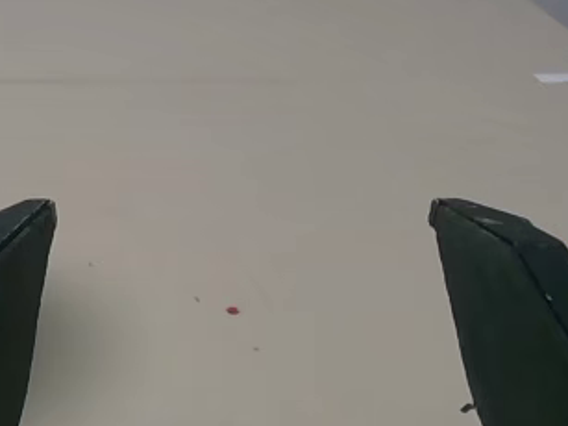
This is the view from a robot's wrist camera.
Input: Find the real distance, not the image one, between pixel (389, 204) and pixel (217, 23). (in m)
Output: 0.262
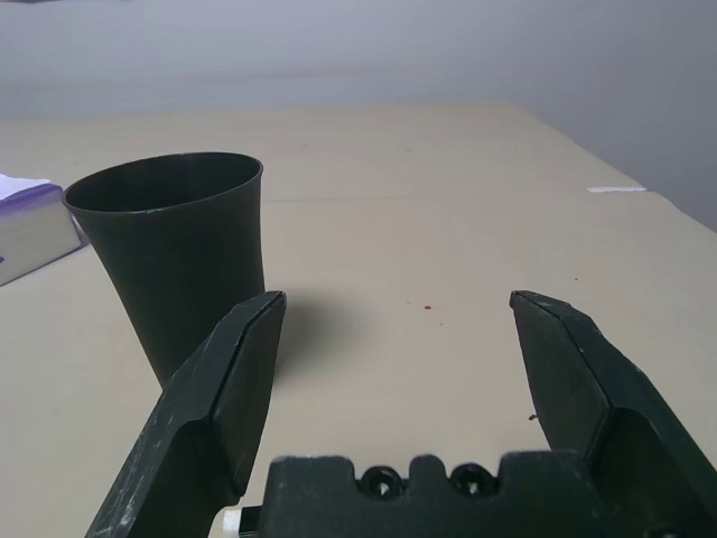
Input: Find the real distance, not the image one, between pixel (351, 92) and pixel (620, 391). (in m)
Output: 0.975
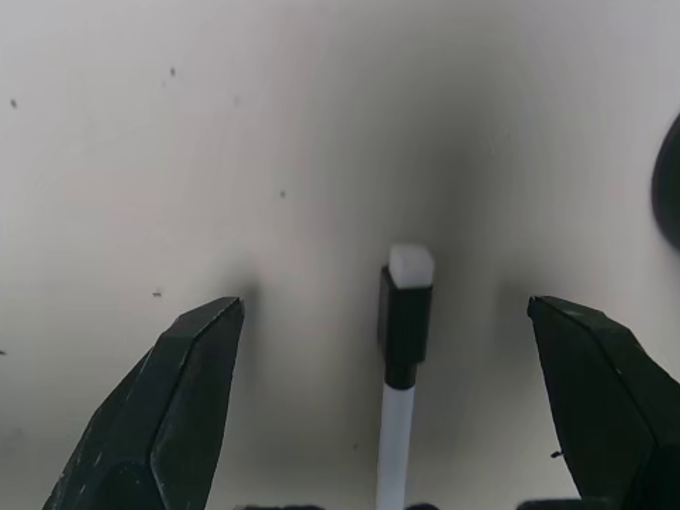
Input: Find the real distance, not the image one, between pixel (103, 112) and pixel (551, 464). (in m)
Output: 0.171
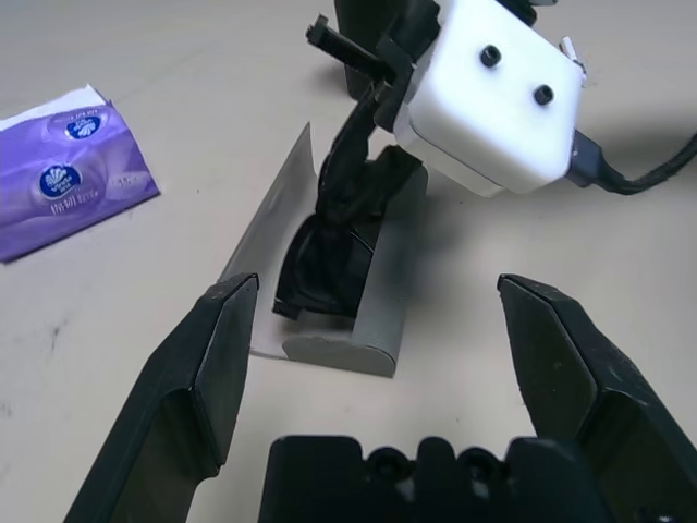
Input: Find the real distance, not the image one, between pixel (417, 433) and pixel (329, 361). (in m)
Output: 0.054
